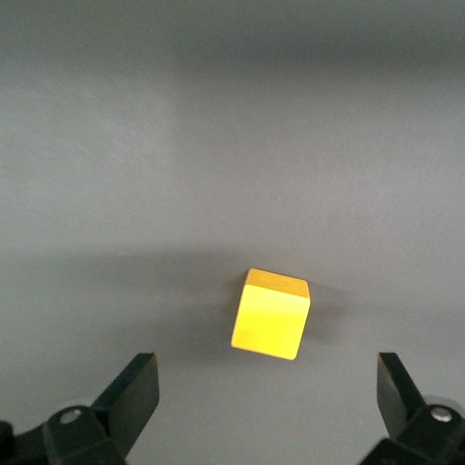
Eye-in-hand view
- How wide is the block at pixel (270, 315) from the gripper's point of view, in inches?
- 2.0 in.
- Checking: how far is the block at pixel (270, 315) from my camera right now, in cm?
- 27.2 cm.
